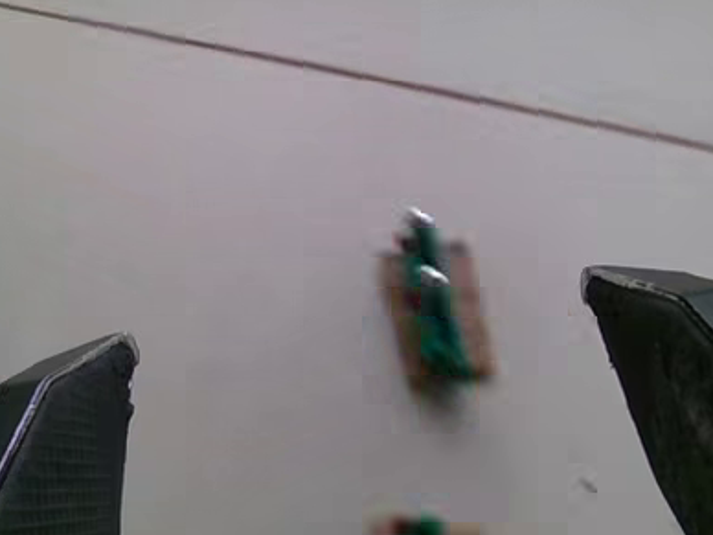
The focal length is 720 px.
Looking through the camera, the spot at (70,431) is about 0.08 m away.
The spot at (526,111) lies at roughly 0.25 m from the camera.
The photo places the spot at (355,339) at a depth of 0.21 m.
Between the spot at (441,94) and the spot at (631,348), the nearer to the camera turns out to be the spot at (631,348).
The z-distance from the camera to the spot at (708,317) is 0.07 m.
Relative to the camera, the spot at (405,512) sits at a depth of 0.18 m.
